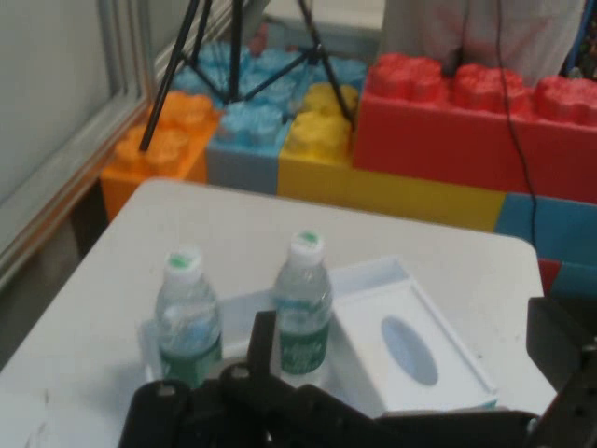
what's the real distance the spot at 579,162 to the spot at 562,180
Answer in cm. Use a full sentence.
The Euclidean distance from the spot at 579,162 to the spot at 562,180 measures 4.4 centimetres.
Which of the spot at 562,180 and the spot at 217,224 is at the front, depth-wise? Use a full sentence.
Between the spot at 562,180 and the spot at 217,224, the one more in the foreground is the spot at 217,224.
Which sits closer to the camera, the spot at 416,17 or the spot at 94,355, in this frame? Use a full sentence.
The spot at 416,17 and the spot at 94,355 differ in depth, and the closer of them is the spot at 94,355.
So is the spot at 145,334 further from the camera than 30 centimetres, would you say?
yes
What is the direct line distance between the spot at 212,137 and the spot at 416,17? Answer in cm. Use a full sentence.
The spot at 212,137 and the spot at 416,17 are 46.7 centimetres apart.
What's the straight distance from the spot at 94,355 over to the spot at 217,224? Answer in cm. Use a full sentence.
The Euclidean distance from the spot at 94,355 to the spot at 217,224 measures 25.7 centimetres.
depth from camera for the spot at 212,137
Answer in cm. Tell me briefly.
The spot at 212,137 sits 117.2 centimetres from the camera.
